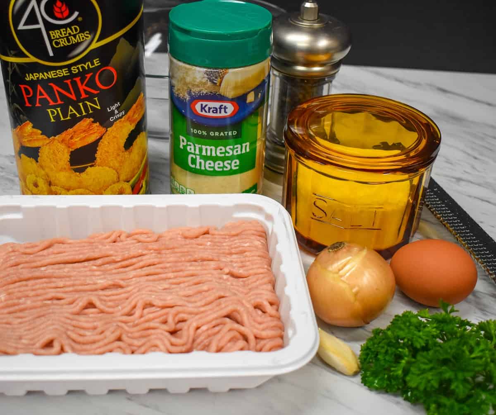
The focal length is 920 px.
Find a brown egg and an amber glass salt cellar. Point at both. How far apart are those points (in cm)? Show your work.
Brown egg: at (434, 272), depth ≈ 59.7 cm
Amber glass salt cellar: at (357, 171), depth ≈ 61.5 cm
Offset in the image plane ≈ 8.1 cm
Depth offset = 61.5 − 59.7 = 1.8 cm
Distance = √(offset in the image plane² + depth offset²) = √(8.1² + 1.8²) = 8.3 cm
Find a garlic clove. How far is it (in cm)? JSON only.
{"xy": [337, 354], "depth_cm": 57.1}
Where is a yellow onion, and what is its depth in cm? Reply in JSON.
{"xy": [350, 285], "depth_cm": 57.7}
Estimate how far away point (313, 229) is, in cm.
65.6
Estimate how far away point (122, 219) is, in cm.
63.6
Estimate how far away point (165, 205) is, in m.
0.636
